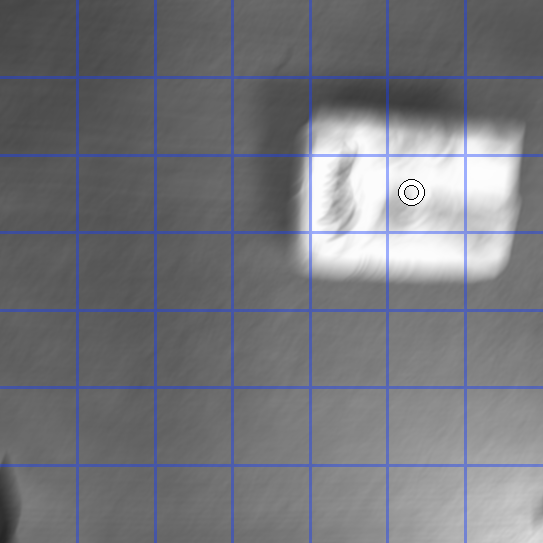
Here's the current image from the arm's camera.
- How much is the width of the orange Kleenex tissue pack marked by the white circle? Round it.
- 5 cm.
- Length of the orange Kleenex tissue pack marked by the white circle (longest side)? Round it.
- 8 cm.
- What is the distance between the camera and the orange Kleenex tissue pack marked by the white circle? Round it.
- 19 cm.
